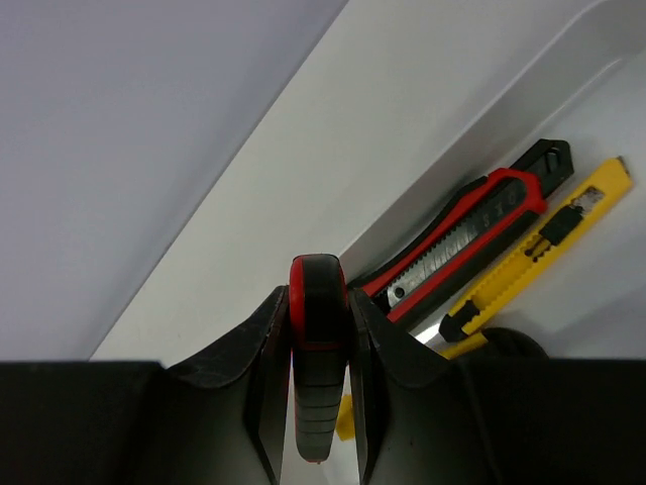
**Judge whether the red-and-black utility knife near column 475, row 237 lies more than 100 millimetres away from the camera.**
Yes

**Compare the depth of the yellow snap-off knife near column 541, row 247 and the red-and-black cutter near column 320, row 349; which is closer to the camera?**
red-and-black cutter

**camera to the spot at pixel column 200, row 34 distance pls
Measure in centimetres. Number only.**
26.7

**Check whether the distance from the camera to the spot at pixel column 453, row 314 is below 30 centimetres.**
Yes

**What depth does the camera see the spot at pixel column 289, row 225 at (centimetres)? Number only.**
29.2

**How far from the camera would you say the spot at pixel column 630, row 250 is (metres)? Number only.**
0.149

